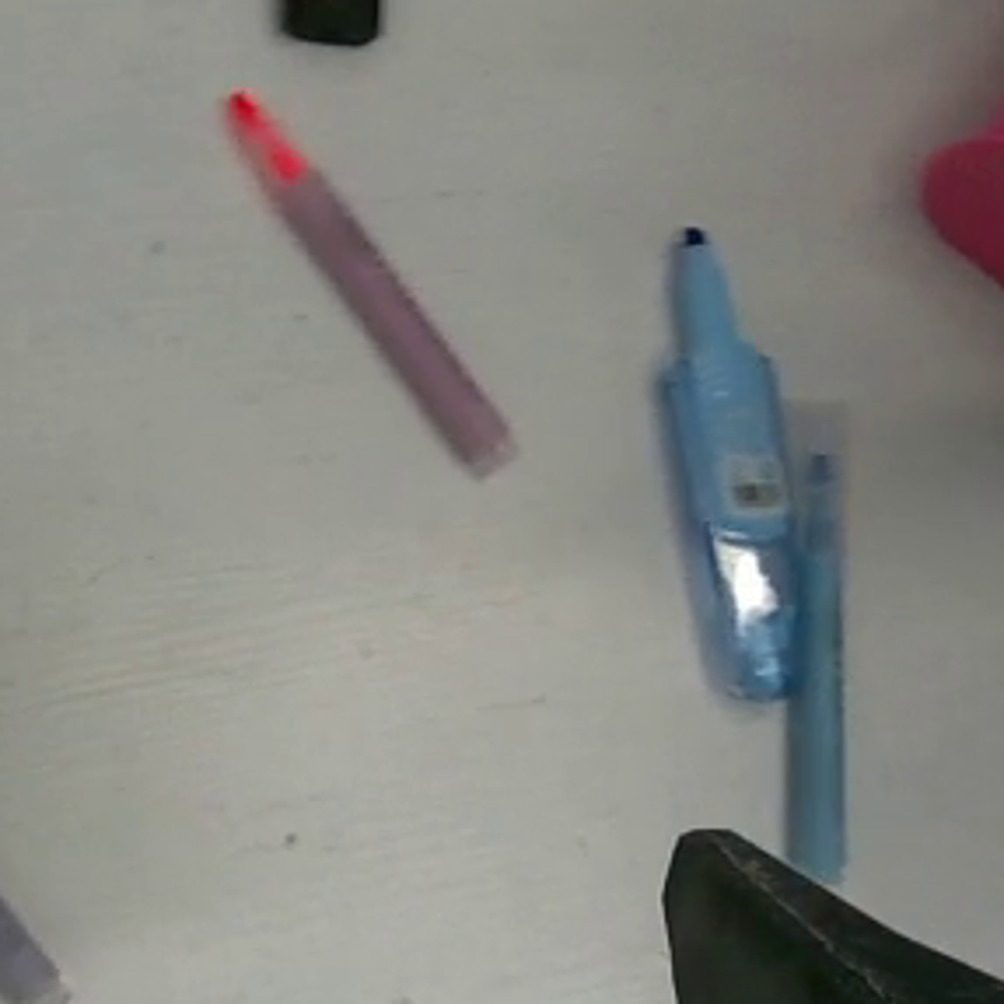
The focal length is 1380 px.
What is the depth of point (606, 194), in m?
0.34
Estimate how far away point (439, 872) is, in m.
0.31
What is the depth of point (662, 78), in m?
0.35
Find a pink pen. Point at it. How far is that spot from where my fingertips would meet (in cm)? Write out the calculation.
Where the fingertips would meet: at (287, 856), depth ≈ 14.9 cm
Pink pen: at (320, 218), depth ≈ 31.6 cm
Ahead = object depth - fingertip depth = 31.6 - 14.9 = 16.7 cm
Right of the fingertips ≈ 0.1 cm
Down from the fingertips ≈ -12.8 cm
Straight-line distance = sqrt(ahead^2 + right^2 + down^2) = sqrt(16.7^2 + 0.1^2 + (-12.8)^2) = 21.0 cm
